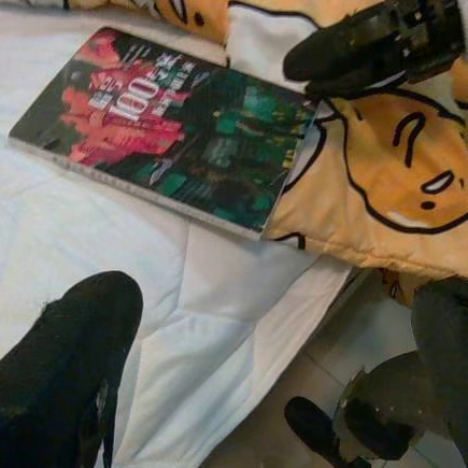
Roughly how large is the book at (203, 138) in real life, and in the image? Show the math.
Actual span ≈ 19.7 cm
Opposite edges: (53, 80), (289, 172)
Span in pixels = sqrt((289 - 53)^2 + (172 - 80)^2) = 253 px
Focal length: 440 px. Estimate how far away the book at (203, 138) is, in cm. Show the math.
Depth = focal length * actual span / span in pixels = 440 * 19.7 / 253 = 34.3 cm
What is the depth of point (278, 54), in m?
0.368
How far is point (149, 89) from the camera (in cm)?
34.7
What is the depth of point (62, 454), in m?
0.065
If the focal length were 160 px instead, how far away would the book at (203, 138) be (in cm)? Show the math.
Depth = focal length * actual span / span in pixels = 160 * 19.7 / 253 = 12.5 cm
